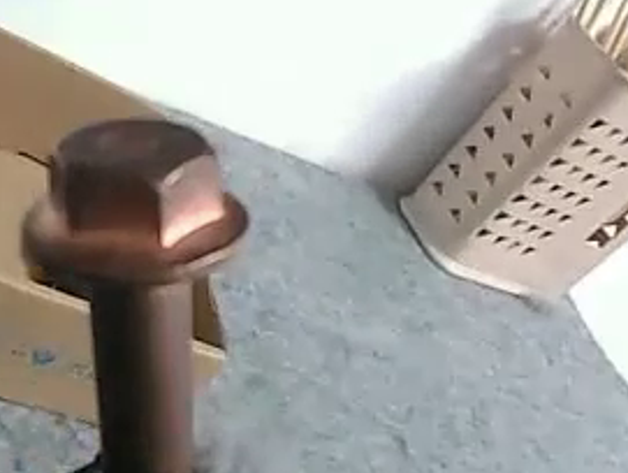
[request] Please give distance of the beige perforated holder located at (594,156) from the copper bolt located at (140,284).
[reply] The vector from the beige perforated holder located at (594,156) to the copper bolt located at (140,284) has a length of 609 millimeters.
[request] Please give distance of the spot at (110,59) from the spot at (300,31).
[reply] The vector from the spot at (110,59) to the spot at (300,31) has a length of 113 millimeters.
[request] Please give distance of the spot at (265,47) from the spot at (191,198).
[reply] The vector from the spot at (265,47) to the spot at (191,198) has a length of 525 millimeters.
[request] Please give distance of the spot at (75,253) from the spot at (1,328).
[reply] The vector from the spot at (75,253) to the spot at (1,328) has a length of 240 millimeters.
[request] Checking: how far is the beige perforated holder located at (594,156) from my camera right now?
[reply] The range from the camera to the beige perforated holder located at (594,156) is 679 millimeters.
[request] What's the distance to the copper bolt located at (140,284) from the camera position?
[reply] The distance between the lens and the copper bolt located at (140,284) is 102 millimeters.
